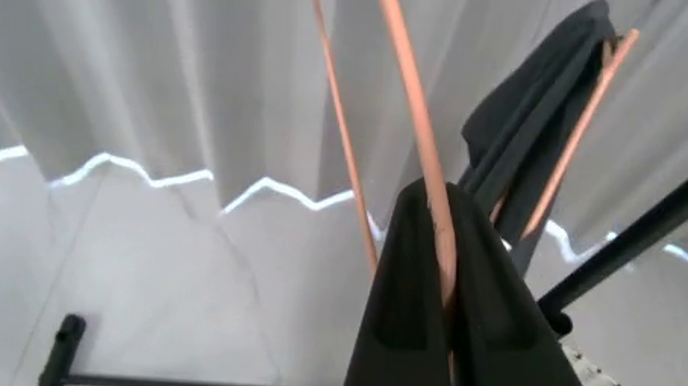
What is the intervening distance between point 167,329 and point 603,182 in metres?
1.11

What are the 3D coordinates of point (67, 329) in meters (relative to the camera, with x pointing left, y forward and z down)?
(0.573, 1.054, 0.285)

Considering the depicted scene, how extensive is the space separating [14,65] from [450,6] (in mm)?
857

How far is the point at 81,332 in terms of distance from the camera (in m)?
1.08

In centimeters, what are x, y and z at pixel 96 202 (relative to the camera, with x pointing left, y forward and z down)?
(61.0, 126.3, 2.4)

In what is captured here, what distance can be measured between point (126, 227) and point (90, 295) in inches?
7.19

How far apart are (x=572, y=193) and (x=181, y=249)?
3.296 ft

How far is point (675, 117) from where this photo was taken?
0.98m

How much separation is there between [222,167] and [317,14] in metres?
0.52

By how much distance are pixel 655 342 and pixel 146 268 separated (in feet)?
4.51

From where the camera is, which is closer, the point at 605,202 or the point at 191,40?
the point at 191,40

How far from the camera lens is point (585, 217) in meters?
1.33

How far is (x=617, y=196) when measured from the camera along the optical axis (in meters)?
1.24

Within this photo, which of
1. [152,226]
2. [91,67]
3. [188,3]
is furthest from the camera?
[152,226]

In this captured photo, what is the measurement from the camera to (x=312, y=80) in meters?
0.97

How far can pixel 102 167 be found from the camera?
1.31 metres

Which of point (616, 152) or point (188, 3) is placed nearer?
point (188, 3)

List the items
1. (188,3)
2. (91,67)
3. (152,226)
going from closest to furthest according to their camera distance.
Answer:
(188,3)
(91,67)
(152,226)

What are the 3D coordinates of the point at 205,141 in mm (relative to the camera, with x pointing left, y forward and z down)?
(319, 1171, -118)

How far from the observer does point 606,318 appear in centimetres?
130.4

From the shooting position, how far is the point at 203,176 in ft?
4.34

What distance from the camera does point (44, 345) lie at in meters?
1.06

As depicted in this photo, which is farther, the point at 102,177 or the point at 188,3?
the point at 102,177
